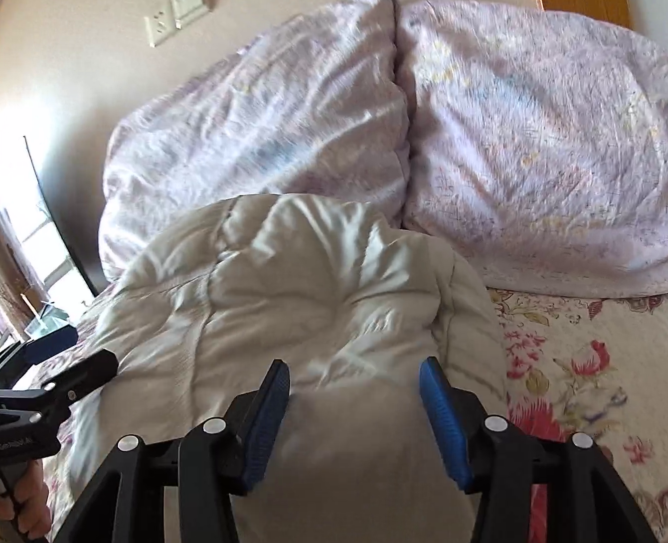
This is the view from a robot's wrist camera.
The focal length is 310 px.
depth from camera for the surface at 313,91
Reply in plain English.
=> Along the camera's viewing axis, the surface at 313,91 is 293 millimeters out.
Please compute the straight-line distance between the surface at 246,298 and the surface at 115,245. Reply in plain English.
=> In the real scene, the surface at 246,298 and the surface at 115,245 are separated by 481 millimeters, point to point.
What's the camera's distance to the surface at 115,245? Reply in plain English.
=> The camera sees the surface at 115,245 at a depth of 477 millimeters.
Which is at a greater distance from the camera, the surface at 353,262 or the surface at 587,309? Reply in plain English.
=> In terms of distance to the camera, between the surface at 353,262 and the surface at 587,309 the larger belongs to the surface at 587,309.
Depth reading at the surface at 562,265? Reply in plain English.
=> From where the picture was taken, the surface at 562,265 is about 239 millimeters away.
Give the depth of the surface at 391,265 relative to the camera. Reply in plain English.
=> The surface at 391,265 appears at a camera distance of 179 millimeters.
